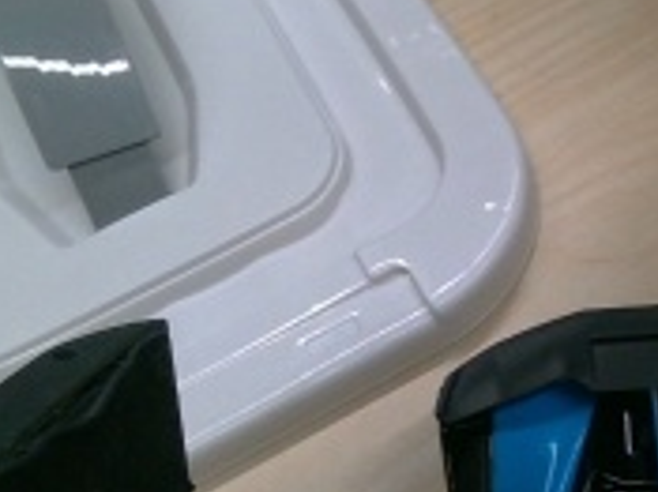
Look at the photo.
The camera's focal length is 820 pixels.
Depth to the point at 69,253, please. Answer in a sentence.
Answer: From the lens, the point at 69,253 is about 7.5 inches away.
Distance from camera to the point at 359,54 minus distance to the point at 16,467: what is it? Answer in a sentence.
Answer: From the viewpoint, the point at 359,54 is farther than the point at 16,467 by approximately 5.5 inches.
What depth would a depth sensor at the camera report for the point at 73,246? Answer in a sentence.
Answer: The estimated depth of the point at 73,246 from the camera is 7.7 inches.
